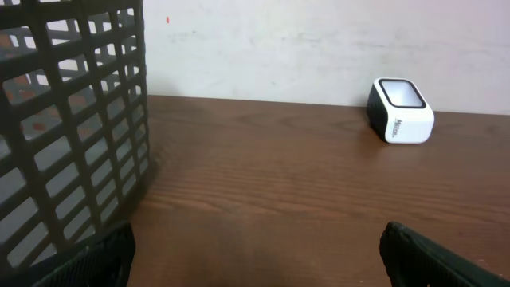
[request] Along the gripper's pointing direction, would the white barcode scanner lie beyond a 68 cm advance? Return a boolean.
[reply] False
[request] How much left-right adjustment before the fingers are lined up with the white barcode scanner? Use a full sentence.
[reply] For the fingers to line up with the white barcode scanner, the hand should shift 24.3 cm right.
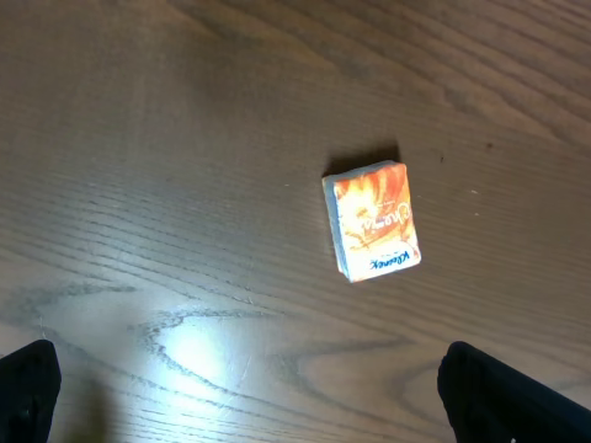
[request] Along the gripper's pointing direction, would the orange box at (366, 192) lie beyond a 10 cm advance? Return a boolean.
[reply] True
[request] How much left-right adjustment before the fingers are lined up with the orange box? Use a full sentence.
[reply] For the fingers to line up with the orange box, the hand should shift 7.8 cm right.
